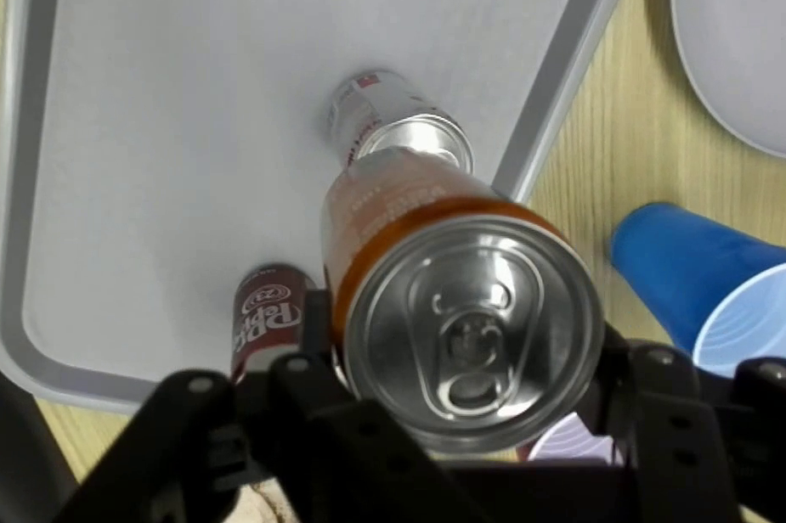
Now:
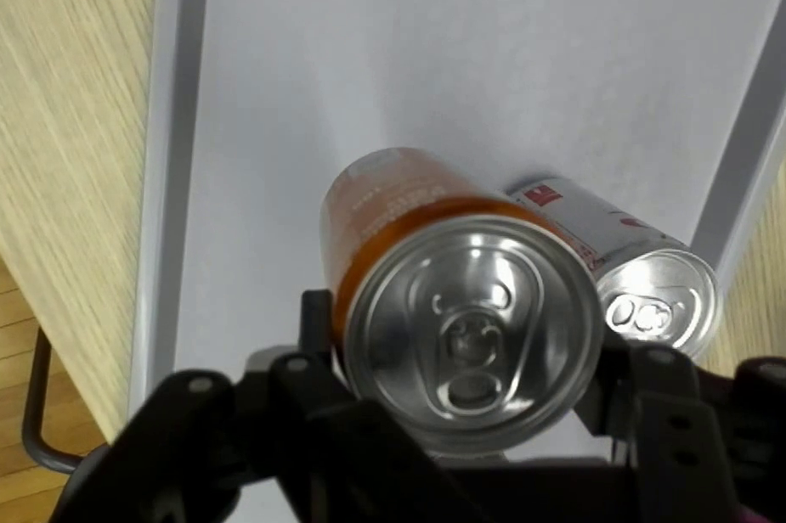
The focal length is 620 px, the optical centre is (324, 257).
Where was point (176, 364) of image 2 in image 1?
[37, 207]
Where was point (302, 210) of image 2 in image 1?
[161, 74]
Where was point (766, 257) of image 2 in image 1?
[570, 173]
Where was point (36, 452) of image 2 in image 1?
out of view
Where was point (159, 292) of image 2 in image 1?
[19, 132]
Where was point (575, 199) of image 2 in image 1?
[390, 85]
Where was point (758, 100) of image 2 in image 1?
[568, 26]
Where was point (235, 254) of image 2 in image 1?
[97, 108]
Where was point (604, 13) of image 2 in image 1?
out of view
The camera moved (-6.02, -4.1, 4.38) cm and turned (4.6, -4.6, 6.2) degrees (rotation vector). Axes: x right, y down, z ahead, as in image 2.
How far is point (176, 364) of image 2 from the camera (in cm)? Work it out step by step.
Match in image 1: (37, 207)
Lens distortion: small
Corrected for the turn = (37, 207) rotated by (-4.6, 4.6, -6.2) degrees = (95, 285)
Parallax in x = 95 - 176 = -81 px
Pixels from centre = 95 - 324 = -229 px
Depth = (focal length · move right - pixels from centre · move ahead) / parallax = (620 · (-6.02) - (-229) · 4.38) / (-81) = (-3732.4 - (-1003.02)) / (-81) = -2729.38 / (-81) = 33.7 cm
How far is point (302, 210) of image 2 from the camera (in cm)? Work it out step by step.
Match in image 1: (161, 74)
Lens distortion: small
Corrected for the turn = (161, 74) rotated by (-4.6, 4.6, -6.2) degrees = (200, 145)
Parallax in x = 200 - 302 = -102 px
Pixels from centre = 200 - 324 = -124 px
Depth = (focal length · move right - pixels from centre · move ahead) / parallax = (620 · (-6.02) - (-124) · 4.38) / (-102) = (-3732.4 - (-543.12)) / (-102) = -3189.28 / (-102) = 31.3 cm
